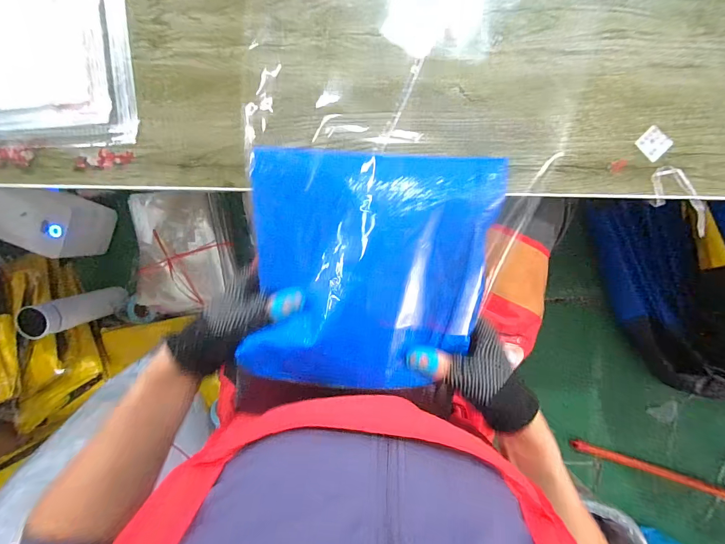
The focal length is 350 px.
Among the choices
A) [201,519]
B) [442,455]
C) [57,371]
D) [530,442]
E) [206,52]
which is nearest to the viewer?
[201,519]

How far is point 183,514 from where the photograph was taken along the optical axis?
19.0 centimetres

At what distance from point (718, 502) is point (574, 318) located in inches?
25.82

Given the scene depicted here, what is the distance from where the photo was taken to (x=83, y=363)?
2.408ft

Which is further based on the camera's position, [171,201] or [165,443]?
[171,201]

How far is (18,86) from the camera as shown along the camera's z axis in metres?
0.493

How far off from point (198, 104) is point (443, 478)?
418 mm

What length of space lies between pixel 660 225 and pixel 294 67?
0.759 meters

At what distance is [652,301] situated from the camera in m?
0.742

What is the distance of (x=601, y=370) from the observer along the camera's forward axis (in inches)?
33.56

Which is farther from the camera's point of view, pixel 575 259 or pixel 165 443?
pixel 575 259

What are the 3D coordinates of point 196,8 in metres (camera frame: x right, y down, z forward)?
(-0.173, -0.275, 0.363)

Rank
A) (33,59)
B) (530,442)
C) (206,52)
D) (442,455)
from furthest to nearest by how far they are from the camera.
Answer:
(33,59) > (206,52) > (530,442) > (442,455)

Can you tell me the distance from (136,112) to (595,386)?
41.98 inches

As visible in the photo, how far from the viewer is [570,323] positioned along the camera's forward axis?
2.805 feet

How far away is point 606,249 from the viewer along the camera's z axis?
0.779m

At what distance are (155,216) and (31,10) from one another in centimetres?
38.1

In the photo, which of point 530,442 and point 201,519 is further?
point 530,442

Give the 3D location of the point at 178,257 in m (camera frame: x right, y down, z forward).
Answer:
(-0.427, -0.034, 0.809)

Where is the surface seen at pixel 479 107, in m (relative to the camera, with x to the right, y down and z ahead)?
(0.125, -0.177, 0.372)

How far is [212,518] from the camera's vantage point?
18.7 cm

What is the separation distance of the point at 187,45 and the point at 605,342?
0.981 m

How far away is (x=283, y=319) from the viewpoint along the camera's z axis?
28.4cm
